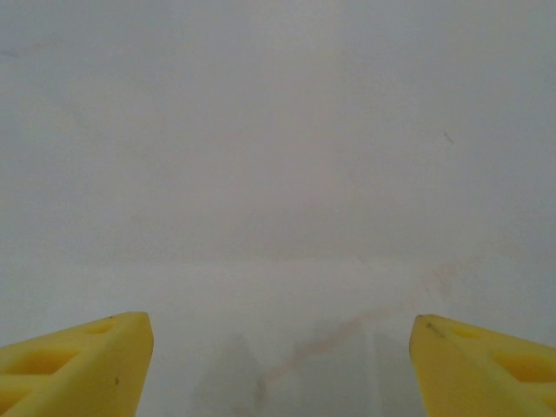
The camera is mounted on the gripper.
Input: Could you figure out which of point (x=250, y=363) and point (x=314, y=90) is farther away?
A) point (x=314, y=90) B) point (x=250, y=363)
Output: A
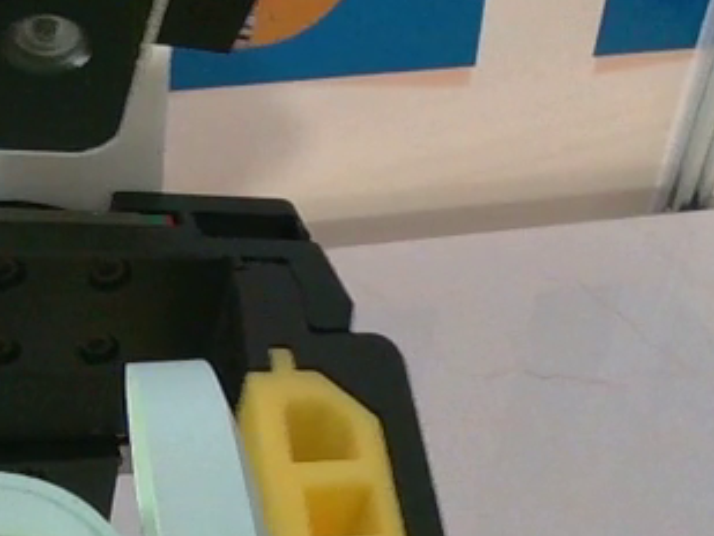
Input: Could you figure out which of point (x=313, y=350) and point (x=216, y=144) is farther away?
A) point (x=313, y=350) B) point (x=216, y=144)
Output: B
